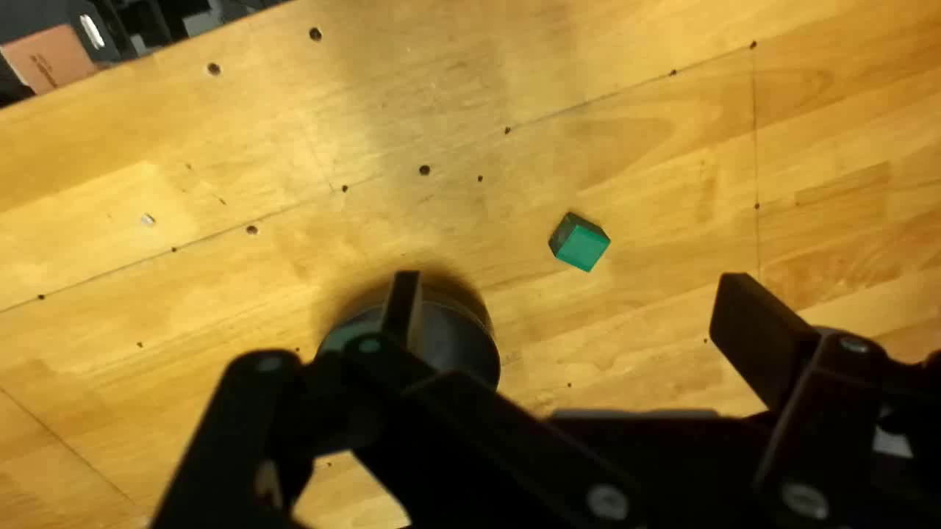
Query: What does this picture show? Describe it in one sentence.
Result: A black robotic gripper is over a wooden surface dotted with small holes, with a small green block and a dark round object on it.
Query: The block seen at (581, 247) — how wide is it in reality?
Result: Around 51 mm
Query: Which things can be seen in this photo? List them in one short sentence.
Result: There is a green block, a dark round object, a black gripper, a wooden surface and some partly visible items in the top left corner.
